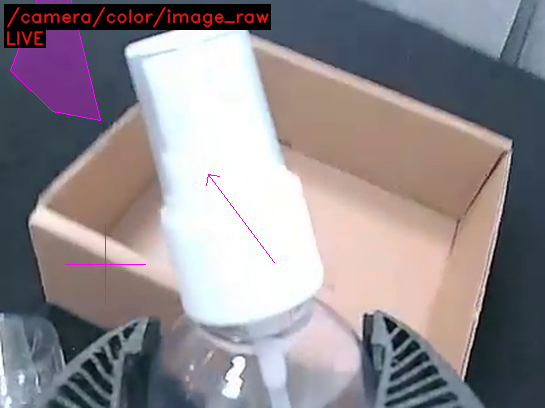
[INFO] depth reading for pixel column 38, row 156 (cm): 30.8
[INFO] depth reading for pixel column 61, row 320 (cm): 25.0
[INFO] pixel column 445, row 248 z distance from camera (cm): 31.1
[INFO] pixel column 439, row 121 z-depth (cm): 30.0
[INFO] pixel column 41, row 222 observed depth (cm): 21.4
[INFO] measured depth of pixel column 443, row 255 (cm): 30.8
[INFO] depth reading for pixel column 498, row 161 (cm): 30.3
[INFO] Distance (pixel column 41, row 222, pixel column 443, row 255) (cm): 19.2
